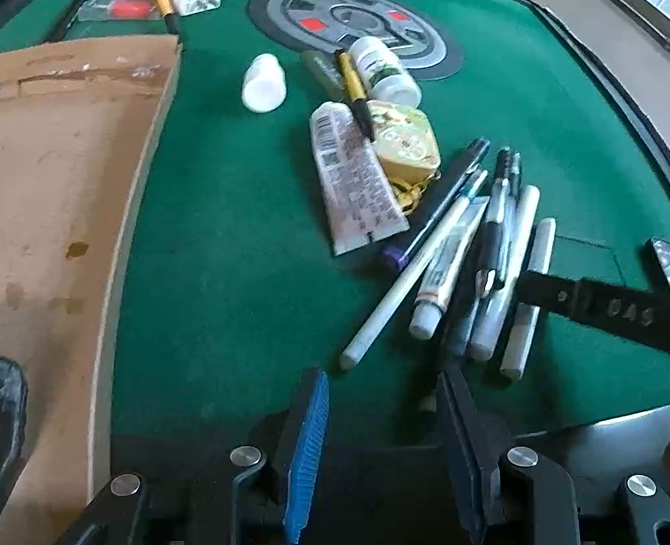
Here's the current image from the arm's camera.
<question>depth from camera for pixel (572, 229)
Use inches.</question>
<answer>10.3 inches</answer>
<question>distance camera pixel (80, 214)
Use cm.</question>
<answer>16.9 centimeters</answer>
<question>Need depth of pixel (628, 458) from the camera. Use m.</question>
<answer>0.169 meters</answer>
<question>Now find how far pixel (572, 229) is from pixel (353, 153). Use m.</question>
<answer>0.173 meters</answer>
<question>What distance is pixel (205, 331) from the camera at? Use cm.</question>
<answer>16.3 centimeters</answer>
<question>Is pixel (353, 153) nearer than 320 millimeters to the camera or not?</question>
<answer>yes</answer>
